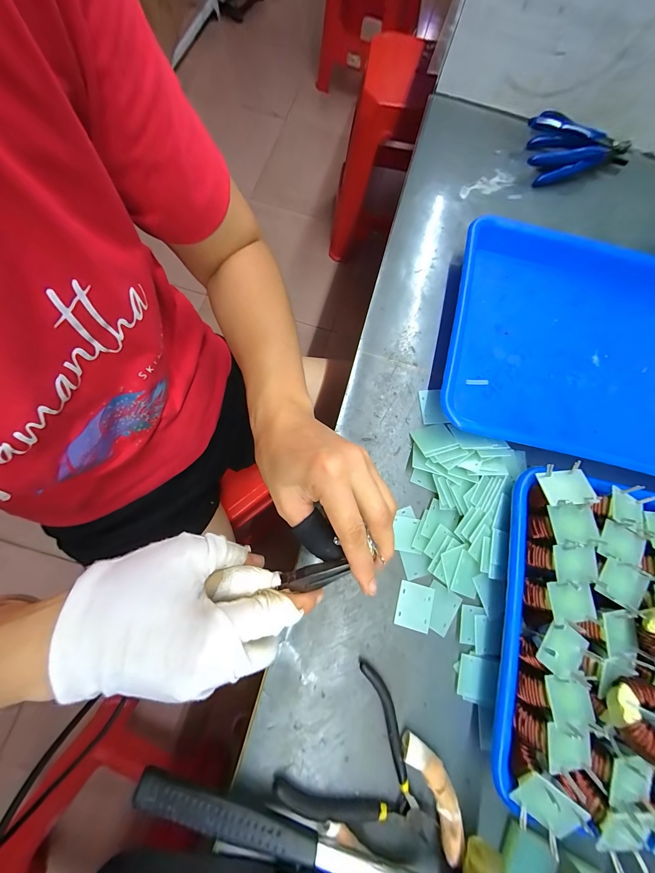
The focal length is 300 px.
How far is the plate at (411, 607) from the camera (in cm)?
25.1
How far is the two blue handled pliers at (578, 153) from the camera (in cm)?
36.1
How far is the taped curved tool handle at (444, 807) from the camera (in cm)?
21.9
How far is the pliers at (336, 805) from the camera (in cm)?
22.0
